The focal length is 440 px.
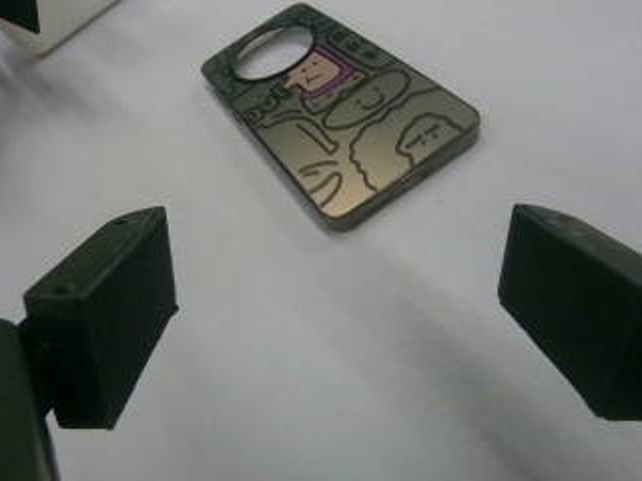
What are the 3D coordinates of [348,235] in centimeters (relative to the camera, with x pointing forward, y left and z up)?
(17.6, -1.1, 0.2)

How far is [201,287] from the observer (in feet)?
0.602

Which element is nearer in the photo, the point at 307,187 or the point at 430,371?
the point at 430,371

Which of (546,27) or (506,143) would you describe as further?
(546,27)

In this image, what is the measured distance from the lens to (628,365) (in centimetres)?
7.2

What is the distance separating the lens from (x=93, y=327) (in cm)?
6.7

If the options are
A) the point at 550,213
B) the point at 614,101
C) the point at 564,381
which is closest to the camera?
the point at 550,213

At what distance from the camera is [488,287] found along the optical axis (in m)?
0.146

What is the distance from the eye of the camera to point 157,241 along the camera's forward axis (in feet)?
0.300

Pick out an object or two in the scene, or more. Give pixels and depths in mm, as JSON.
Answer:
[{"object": "phone case", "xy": [344, 107], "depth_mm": 206}]

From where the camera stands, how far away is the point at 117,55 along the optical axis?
0.336 m

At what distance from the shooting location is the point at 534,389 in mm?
125

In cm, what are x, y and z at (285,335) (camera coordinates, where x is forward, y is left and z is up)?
(15.9, 1.3, -3.5)

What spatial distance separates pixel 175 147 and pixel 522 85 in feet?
0.591

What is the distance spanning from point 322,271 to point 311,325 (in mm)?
22

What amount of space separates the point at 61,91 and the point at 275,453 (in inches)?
12.88

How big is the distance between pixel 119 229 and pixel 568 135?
16.5cm

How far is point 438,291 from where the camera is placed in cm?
15.1
